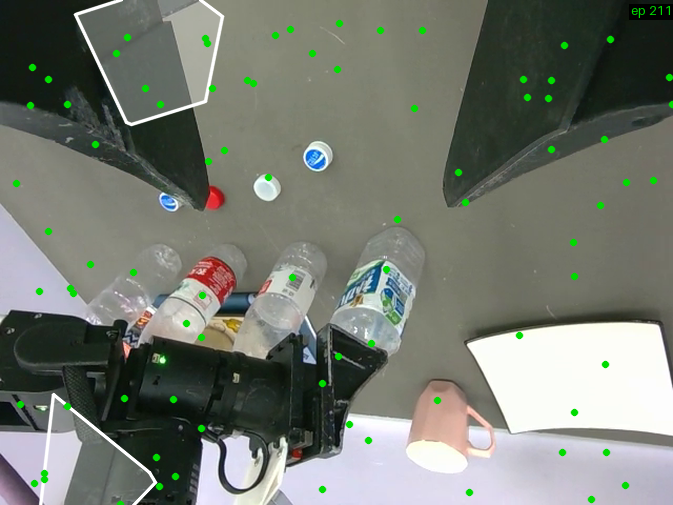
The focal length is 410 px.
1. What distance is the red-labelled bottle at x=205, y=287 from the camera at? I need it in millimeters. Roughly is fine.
I'd say 534mm.
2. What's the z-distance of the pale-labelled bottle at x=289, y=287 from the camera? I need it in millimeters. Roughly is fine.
487mm or so.
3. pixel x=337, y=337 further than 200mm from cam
yes
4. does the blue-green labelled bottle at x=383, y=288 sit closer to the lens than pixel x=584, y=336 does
yes
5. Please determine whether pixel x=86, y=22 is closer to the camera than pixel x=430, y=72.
yes
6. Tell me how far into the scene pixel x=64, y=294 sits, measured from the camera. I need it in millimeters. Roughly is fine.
Maybe 874mm.
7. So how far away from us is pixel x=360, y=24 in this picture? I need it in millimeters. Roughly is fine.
It's 373mm away.
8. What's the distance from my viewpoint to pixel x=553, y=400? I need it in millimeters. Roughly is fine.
Roughly 570mm from the viewpoint.
